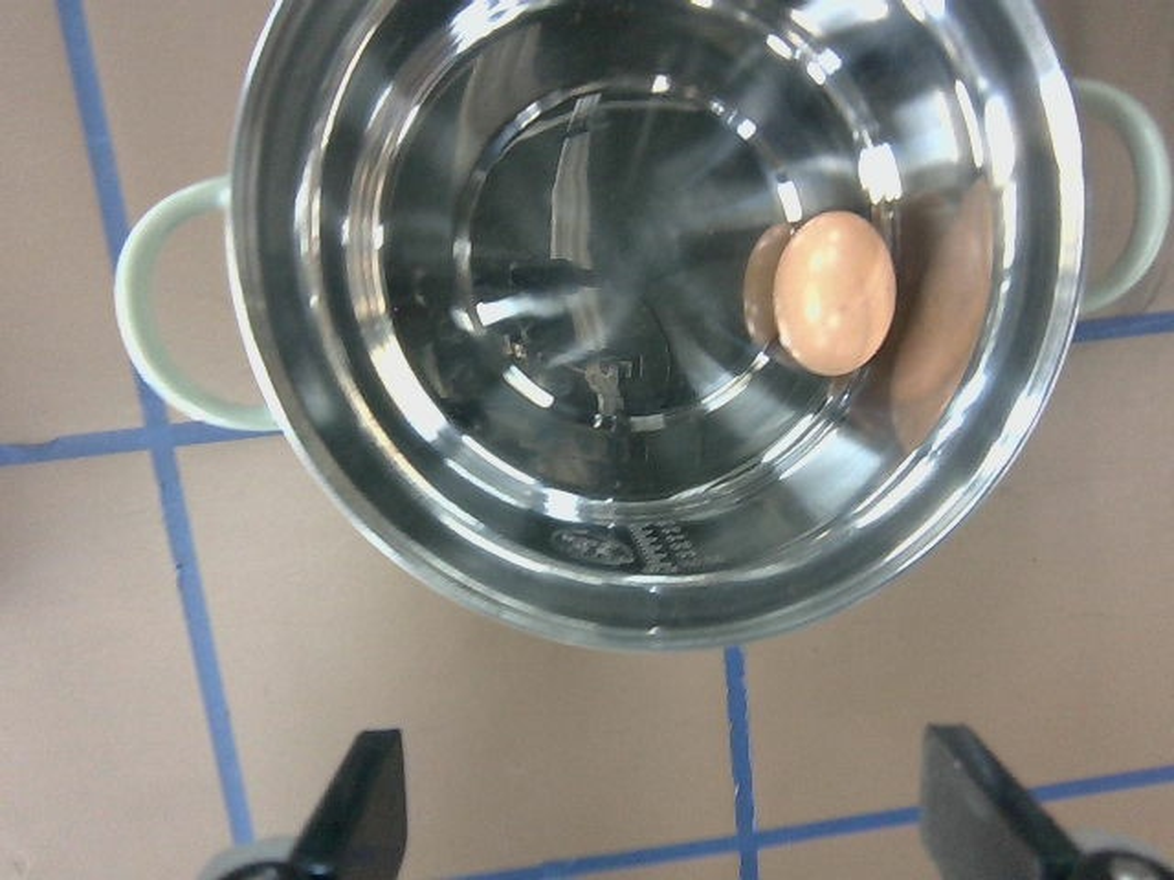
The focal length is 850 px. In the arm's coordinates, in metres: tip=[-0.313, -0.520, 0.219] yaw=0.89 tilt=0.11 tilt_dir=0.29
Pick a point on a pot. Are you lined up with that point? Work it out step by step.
Pot: at (499, 206)
Where the gripper would land: (596, 562)
Error right in the image ~ -0.028 m
Error up in the image ~ 0.117 m
Image right, in the arm's axes = (cos(yaw), sin(yaw)) = (cos(0.89), sin(0.89)) = (0.629, 0.777)
Image up, in the arm's axes = (-sin(yaw), cos(yaw)) = (-0.777, 0.629)
Move = error right * image right + error up * image up = -0.028 * (0.629, 0.777) + 0.117 * (-0.777, 0.629) = (-0.109, 0.052) m
Target = tip + move = (-0.313, -0.520) + (-0.109, 0.052) = (-0.422, -0.468) m
Distance to move = sqrt((-0.109)**2 + 0.052**2) = 0.121 m
Lined up (within 0.02 m)? 0.121 >= 0.02, so no
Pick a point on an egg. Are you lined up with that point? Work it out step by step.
Egg: at (833, 275)
Where the gripper would land: (596, 562)
Error right in the image ~ 0.086 m
Error up in the image ~ 0.091 m
Image right, in the arm's axes = (cos(yaw), sin(yaw)) = (cos(0.89), sin(0.89)) = (0.629, 0.777)
Image up, in the arm's axes = (-sin(yaw), cos(yaw)) = (-0.777, 0.629)
Move = error right * image right + error up * image up = 0.086 * (0.629, 0.777) + 0.091 * (-0.777, 0.629) = (-0.017, 0.124) m
Target = tip + move = (-0.313, -0.520) + (-0.017, 0.124) = (-0.330, -0.396) m
Distance to move = sqrt((-0.017)**2 + 0.124**2) = 0.125 m
Lined up (within 0.02 m)? 0.125 >= 0.02, so no
